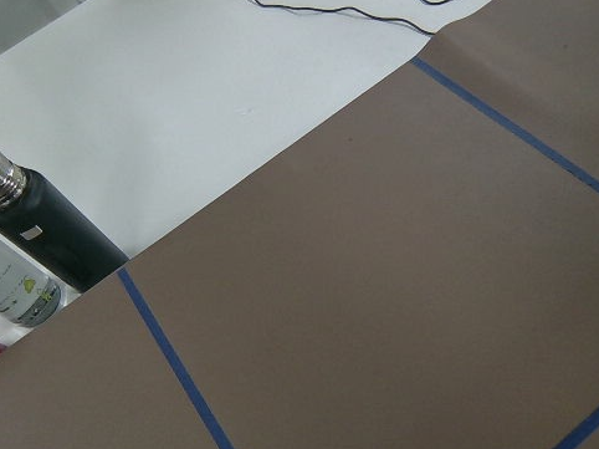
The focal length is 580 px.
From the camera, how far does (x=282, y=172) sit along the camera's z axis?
62.6 cm

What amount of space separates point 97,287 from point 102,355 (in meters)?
0.077

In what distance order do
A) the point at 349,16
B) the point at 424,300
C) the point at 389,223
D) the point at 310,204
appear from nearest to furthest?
the point at 424,300 → the point at 389,223 → the point at 310,204 → the point at 349,16

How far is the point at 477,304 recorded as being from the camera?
0.487m

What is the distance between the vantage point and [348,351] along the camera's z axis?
495mm

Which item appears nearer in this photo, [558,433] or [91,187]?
[558,433]

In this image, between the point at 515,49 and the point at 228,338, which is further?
the point at 515,49

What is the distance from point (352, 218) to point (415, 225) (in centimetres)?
6.4

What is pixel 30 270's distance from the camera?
0.700 metres

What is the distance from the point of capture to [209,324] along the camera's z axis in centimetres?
54.8

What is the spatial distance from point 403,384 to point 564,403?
12.4 cm

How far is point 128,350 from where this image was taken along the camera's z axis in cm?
55.5

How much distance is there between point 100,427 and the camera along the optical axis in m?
0.519

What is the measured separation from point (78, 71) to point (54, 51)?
0.305 feet

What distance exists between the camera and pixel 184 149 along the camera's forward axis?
83.8 cm

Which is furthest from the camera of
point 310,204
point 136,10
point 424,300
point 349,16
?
point 136,10

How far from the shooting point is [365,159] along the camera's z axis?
60.6 centimetres

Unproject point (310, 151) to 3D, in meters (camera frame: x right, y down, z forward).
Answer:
(0.012, -0.080, 0.632)

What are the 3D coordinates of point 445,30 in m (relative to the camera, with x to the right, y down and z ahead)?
(0.171, -0.227, 0.676)

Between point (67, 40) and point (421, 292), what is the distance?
85.6 cm

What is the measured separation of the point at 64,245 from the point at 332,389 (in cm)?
33.0

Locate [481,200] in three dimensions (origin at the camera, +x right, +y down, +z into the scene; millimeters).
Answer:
(173, -23, 542)
